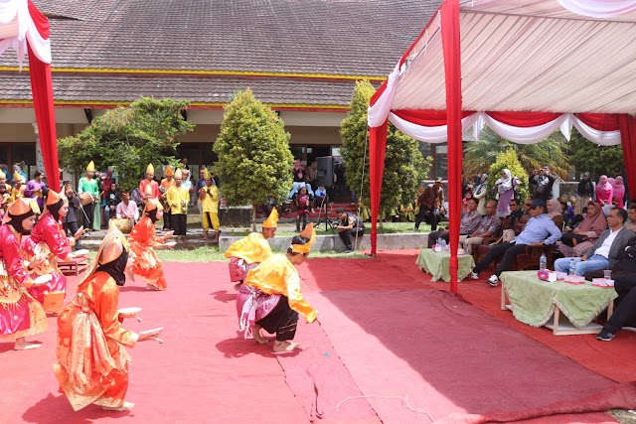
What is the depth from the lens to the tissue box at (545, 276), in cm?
596.1
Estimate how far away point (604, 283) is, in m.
5.72
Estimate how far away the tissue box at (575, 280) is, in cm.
588.7
